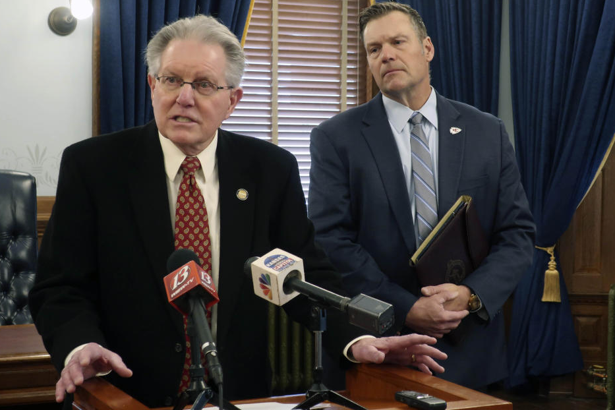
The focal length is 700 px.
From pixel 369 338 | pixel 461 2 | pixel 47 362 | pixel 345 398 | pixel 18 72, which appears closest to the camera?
pixel 345 398

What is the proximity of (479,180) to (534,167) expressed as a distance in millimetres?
1988

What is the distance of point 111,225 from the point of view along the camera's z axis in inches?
61.9

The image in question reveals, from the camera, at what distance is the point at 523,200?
7.43 ft

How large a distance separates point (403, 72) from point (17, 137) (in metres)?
2.10

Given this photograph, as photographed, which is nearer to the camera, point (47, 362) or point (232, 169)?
point (232, 169)

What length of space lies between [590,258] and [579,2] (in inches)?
57.1

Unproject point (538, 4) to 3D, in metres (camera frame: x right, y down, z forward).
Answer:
(1.32, -1.14, 3.95)

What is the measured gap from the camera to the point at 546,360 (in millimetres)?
3904

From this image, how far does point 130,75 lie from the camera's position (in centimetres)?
346

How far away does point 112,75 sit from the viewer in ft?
11.3

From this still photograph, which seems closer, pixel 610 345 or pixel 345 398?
pixel 345 398

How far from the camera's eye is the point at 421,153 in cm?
221

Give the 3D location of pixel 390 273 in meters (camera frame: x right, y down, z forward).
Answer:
(0.26, 0.21, 2.16)

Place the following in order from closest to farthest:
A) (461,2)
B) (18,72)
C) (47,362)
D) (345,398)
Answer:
(345,398) → (47,362) → (18,72) → (461,2)

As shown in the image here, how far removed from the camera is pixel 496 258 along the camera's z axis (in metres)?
2.15

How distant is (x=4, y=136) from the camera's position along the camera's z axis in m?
3.38

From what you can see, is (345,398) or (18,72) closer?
(345,398)

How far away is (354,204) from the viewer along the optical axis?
2201mm

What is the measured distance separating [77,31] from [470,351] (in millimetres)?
2518

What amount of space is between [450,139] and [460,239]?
35 centimetres

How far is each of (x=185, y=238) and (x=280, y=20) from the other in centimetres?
265

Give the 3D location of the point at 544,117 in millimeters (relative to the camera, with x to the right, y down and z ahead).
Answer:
(1345, -496, 3951)
